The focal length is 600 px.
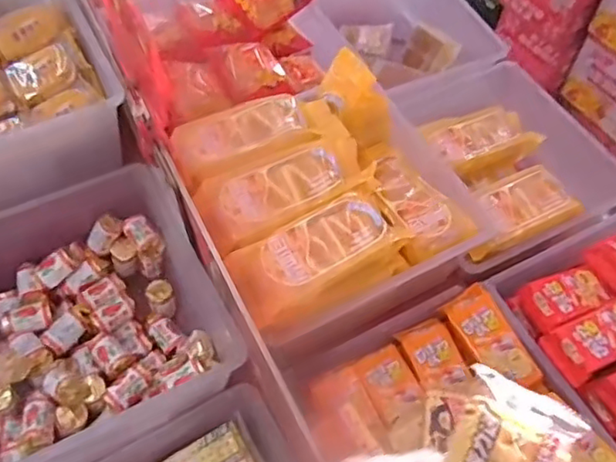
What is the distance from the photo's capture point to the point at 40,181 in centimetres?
68.2

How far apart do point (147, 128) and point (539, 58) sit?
5.177ft

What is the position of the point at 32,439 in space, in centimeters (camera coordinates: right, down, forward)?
(-27.8, 21.1, 60.9)

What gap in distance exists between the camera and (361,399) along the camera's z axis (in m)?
0.646

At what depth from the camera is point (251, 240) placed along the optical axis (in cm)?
62.3

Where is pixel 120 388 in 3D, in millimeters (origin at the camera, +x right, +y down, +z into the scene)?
(-201, 168, 644)

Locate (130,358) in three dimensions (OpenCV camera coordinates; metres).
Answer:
(-0.199, 0.143, 0.673)

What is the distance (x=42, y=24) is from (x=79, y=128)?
0.482 feet

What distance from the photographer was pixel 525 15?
1.792 meters

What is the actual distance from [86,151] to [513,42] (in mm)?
1580

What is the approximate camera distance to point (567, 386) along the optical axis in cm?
65.7

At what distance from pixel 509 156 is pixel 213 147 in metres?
0.430

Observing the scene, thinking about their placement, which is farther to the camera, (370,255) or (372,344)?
(372,344)

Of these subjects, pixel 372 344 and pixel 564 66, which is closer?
pixel 372 344

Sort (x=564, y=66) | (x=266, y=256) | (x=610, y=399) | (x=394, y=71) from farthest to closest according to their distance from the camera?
1. (x=564, y=66)
2. (x=394, y=71)
3. (x=610, y=399)
4. (x=266, y=256)

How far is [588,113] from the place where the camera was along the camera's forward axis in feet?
6.050

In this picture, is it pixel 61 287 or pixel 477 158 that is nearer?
pixel 61 287

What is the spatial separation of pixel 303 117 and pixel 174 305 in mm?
284

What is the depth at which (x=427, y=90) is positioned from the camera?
1013mm

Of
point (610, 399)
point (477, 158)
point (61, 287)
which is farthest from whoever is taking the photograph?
point (477, 158)

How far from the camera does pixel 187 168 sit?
0.675 m

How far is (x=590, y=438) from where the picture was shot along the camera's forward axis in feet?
2.011

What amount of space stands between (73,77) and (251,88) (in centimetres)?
21.8
